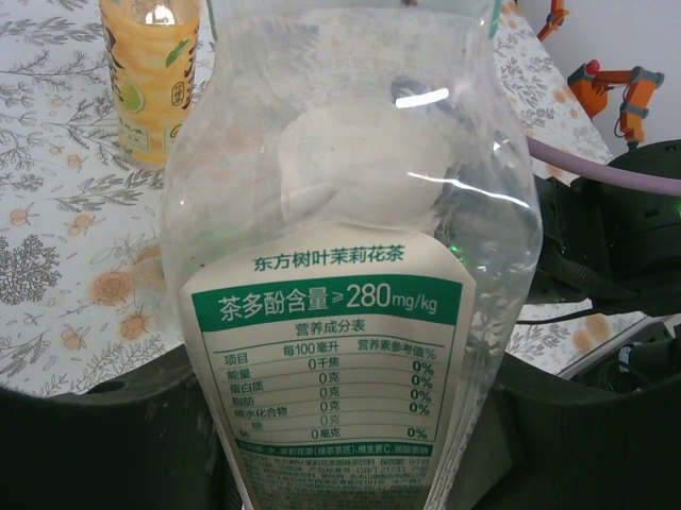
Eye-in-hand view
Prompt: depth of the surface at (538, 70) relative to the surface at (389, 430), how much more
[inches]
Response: 25.4 inches.

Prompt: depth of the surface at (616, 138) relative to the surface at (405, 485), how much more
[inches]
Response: 26.6 inches.

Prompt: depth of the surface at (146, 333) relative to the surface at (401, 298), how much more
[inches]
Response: 11.4 inches.

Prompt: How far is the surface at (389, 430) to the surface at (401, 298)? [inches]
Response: 1.1 inches.

